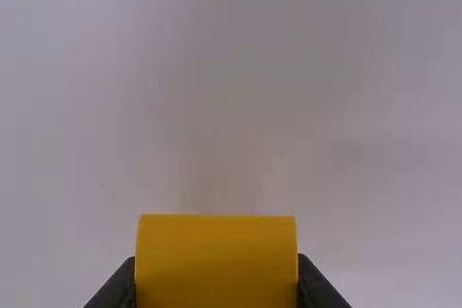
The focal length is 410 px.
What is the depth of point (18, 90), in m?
0.122
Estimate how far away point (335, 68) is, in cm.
11.9
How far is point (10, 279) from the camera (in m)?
0.156
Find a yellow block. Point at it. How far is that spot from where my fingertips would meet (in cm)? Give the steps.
Where the fingertips would meet: pixel (218, 278), depth ≈ 9.5 cm
Yellow block: pixel (212, 275), depth ≈ 8.0 cm
Forward = object depth - fingertip depth = 8.0 - 9.5 = -1.5 cm
Right of the fingertips ≈ -0.1 cm
Down from the fingertips ≈ -0.6 cm
Total distance = √(forward² + right² + down²) = √((-1.5)² + (-0.1)² + (-0.6)²) = 1.6 cm
